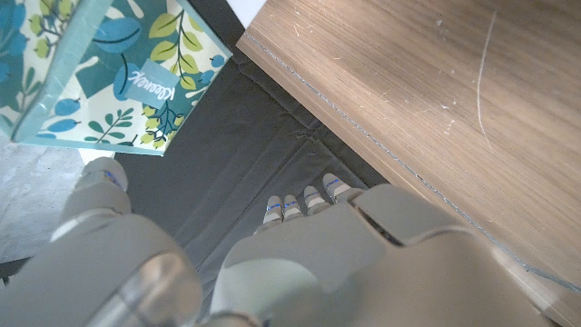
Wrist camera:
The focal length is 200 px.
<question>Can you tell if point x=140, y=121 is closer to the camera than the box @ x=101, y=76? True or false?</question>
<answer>False.</answer>
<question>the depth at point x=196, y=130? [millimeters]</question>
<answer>Estimated at 849 millimeters.</answer>
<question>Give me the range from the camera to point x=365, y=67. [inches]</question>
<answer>Close to 8.3 inches.</answer>
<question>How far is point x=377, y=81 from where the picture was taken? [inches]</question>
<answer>Around 8.3 inches.</answer>
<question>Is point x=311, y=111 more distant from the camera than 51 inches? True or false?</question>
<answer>False.</answer>
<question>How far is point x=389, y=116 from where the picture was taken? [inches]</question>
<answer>That's 10.0 inches.</answer>
